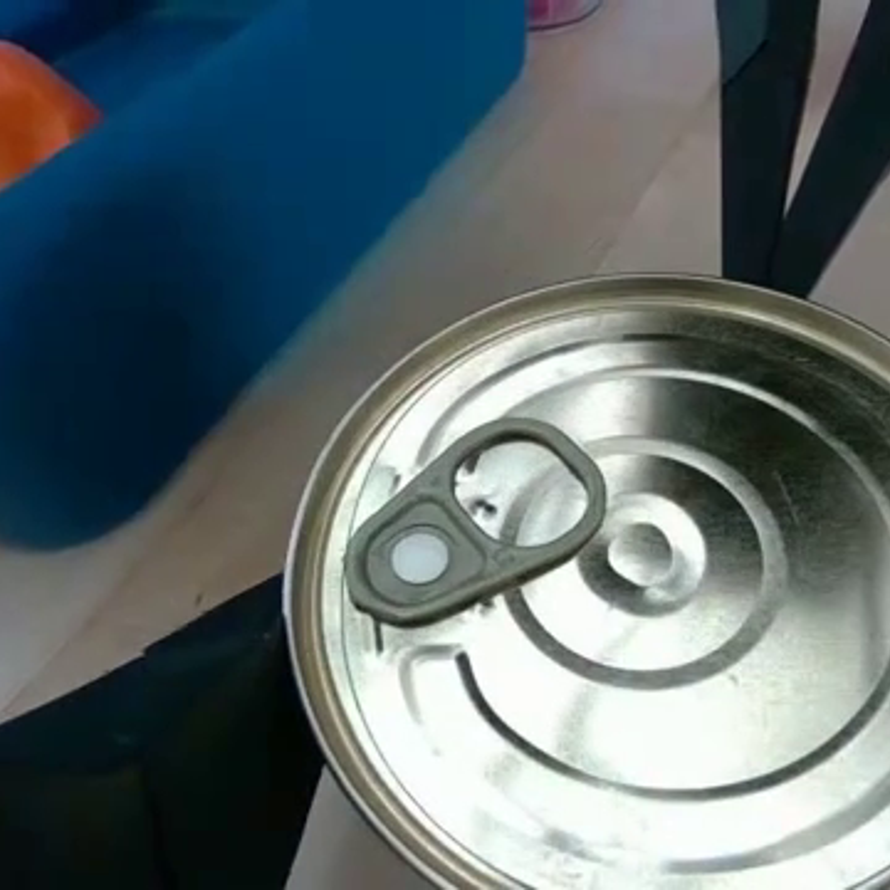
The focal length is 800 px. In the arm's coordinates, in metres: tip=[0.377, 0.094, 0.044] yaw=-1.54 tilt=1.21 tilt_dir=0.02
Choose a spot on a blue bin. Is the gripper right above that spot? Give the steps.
Blue bin: at (124, 273)
Where the gripper would land: (626, 592)
Gap right in the picture ≈ -0.086 m
Gap up in the picture ≈ 0.057 m
Picture right, in the arm's axes = (cos(yaw), sin(yaw)) = (cos(-1.54), sin(-1.54)) = (0.031, -1.000)
Picture up, in the arm's axes = (-sin(yaw), cos(yaw)) = (1.000, 0.031)
Move = gap right · picture right + gap up · picture up = -0.086 · (0.031, -1.000) + 0.057 · (1.000, 0.031) = (0.054, 0.088) m
New position = tip + move = (0.377, 0.094) + (0.054, 0.088) = (0.431, 0.182) m
Distance to move = √(0.054² + 0.088²) = 0.103 m
Lined up (within 0.02 m)? 0.103 ≥ 0.02, so no
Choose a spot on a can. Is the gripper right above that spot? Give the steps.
Can: at (668, 594)
Where the gripper would land: (626, 592)
Gap right in the picture ≈ 0.001 m
Gap up in the picture ≈ -0.017 m
Picture right, in the arm's axes = (cos(yaw), sin(yaw)) = (cos(-1.54), sin(-1.54)) = (0.031, -1.000)
Picture up, in the arm's axes = (-sin(yaw), cos(yaw)) = (1.000, 0.031)
Move = gap right · picture right + gap up · picture up = 0.001 · (0.031, -1.000) + (-0.017) · (1.000, 0.031) = (-0.017, -0.002) m
New position = tip + move = (0.377, 0.094) + (-0.017, -0.002) = (0.360, 0.092) m
Distance to move = √((-0.017)² + (-0.002)²) = 0.017 m
Lined up (within 0.02 m)? 0.017 < 0.02, so yes
